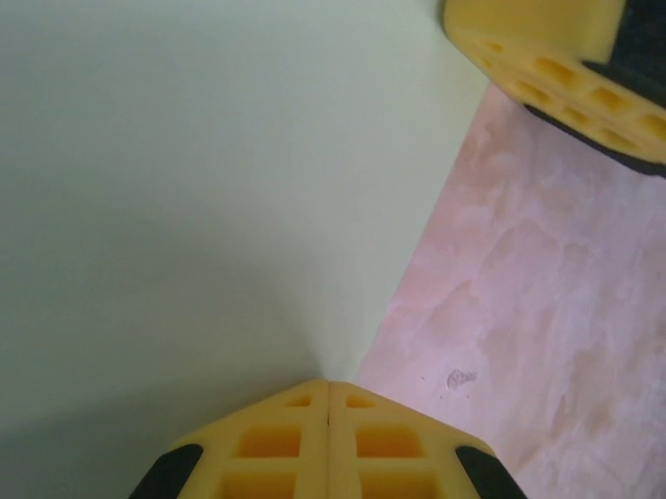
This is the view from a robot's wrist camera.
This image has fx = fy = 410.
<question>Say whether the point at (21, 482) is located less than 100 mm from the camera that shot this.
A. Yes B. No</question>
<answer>A. Yes</answer>
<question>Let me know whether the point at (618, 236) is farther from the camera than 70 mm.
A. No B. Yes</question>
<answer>B. Yes</answer>
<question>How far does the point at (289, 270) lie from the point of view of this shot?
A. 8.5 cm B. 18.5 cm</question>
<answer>A. 8.5 cm</answer>
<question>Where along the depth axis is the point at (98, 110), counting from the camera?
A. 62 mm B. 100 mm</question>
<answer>A. 62 mm</answer>
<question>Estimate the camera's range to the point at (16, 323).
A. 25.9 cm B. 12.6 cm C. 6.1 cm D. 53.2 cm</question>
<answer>C. 6.1 cm</answer>
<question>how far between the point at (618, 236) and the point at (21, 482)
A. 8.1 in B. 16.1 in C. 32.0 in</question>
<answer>A. 8.1 in</answer>
